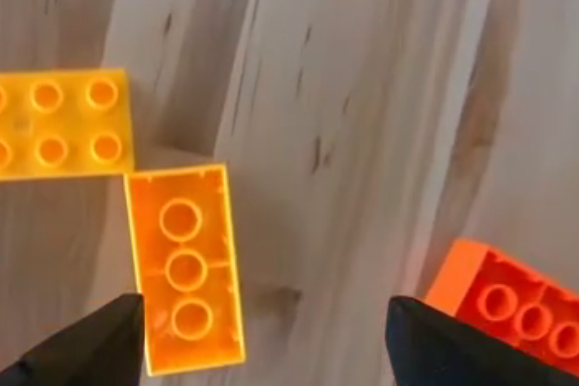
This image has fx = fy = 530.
(1) Sweeping your gaze down the frame from its upper edge, which would you notice first, the orange block at (x=489, y=291) or the yellow block at (x=5, y=125)?
Solution: The yellow block.
(2) With a horizontal ruler's zero at the left edge of the photo, which has the smaller reading, the orange block at (x=489, y=291) or the yellow block at (x=5, y=125)?
Solution: The yellow block.
(3) Do you disagree or agree: the gripper isn't to the left of the orange block at (x=489, y=291) in the wrist camera image.
Solution: Disagree.
(4) Would the yellow block at (x=5, y=125) appear on the left or right if this photo were shown mirrored?
Solution: Right.
